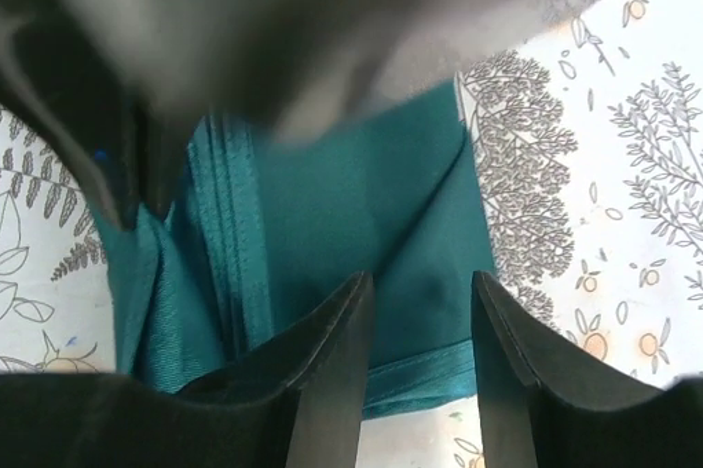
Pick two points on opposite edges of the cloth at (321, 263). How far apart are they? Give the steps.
Actual span ≈ 12.0 cm
Endpoints: (113, 294), (488, 239)
Span in pixels = √((488 - 113)² + (294 - 239)²) = 379 px
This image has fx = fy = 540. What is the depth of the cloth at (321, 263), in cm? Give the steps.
Depth = focal length × actual span / span in pixels = 540 × 12.0 / 379 = 17.1 cm
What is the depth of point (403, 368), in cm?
17.6
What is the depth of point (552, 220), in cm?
20.5
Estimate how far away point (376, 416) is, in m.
0.179
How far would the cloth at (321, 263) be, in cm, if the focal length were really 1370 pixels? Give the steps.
Depth = focal length × actual span / span in pixels = 1370 × 12.0 / 379 = 43.4 cm
